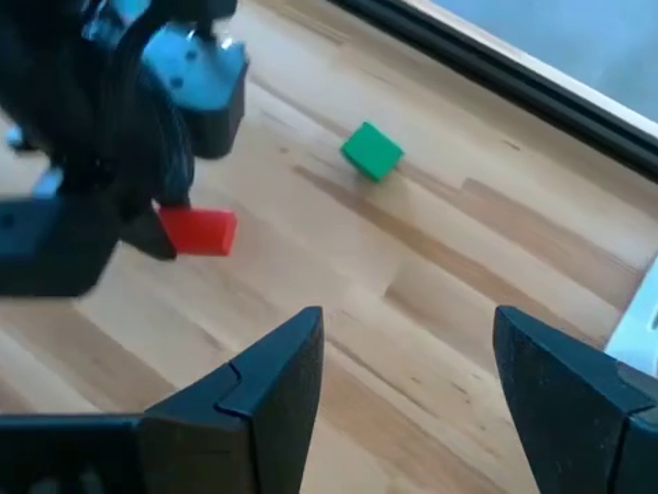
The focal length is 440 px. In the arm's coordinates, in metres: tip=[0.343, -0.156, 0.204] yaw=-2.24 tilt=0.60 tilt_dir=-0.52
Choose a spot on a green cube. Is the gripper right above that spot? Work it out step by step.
Green cube: pixel (370, 151)
Where the gripper would land: (416, 344)
Offset right in the picture ≈ -0.031 m
Offset up in the picture ≈ 0.137 m
Picture right, in the arm's axes = (cos(yaw), sin(yaw)) = (cos(-2.24), sin(-2.24)) = (-0.620, -0.784)
Picture up, in the arm's axes = (-sin(yaw), cos(yaw)) = (0.784, -0.620)
Move = offset right · picture right + offset up · picture up = -0.031 · (-0.620, -0.784) + 0.137 · (0.784, -0.620) = (0.127, -0.061) m
New position = tip + move = (0.343, -0.156) + (0.127, -0.061) = (0.470, -0.217) m
Length of the move = √(0.127² + (-0.061)²) = 0.141 m
Lined up (within 0.02 m)? 0.141 ≥ 0.02, so no
